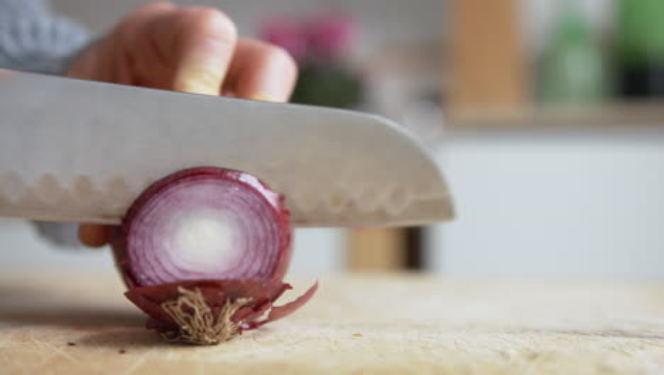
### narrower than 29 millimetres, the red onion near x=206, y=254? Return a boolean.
false

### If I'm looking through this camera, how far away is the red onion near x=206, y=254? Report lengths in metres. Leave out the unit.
0.399

